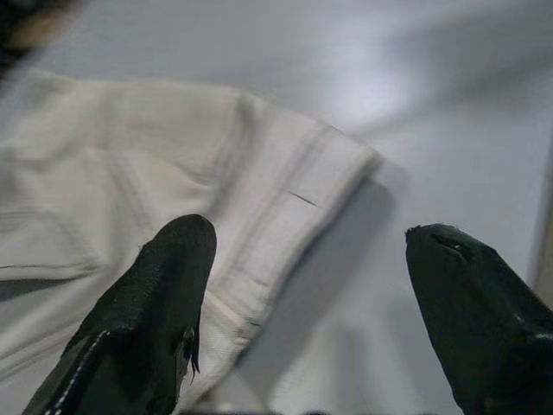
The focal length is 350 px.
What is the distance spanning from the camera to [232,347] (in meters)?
0.157

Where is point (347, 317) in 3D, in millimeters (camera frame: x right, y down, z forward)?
(30, 46, 151)

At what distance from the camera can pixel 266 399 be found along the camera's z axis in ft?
0.482

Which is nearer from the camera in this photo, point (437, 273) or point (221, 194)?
point (437, 273)

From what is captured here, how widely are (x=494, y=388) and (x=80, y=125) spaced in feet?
1.089

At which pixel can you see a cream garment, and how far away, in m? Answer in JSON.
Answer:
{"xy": [147, 182], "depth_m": 0.219}

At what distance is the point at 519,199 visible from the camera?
0.148 meters

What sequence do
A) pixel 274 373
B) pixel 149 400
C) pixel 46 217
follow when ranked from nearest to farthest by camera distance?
pixel 149 400 < pixel 274 373 < pixel 46 217

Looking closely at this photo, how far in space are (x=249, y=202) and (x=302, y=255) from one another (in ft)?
0.133

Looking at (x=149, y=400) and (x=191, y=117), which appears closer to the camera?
(x=149, y=400)

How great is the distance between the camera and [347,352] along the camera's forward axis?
145mm

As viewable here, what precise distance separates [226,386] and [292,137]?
12.6cm

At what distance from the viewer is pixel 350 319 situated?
0.150m

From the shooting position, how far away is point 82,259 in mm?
181

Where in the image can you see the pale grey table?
[449, 111]

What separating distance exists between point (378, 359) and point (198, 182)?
0.133 m

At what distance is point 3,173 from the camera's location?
25.7 centimetres

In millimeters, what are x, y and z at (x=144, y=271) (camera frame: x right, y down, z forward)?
(-26, 12, 69)

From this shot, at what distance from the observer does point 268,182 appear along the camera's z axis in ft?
0.607
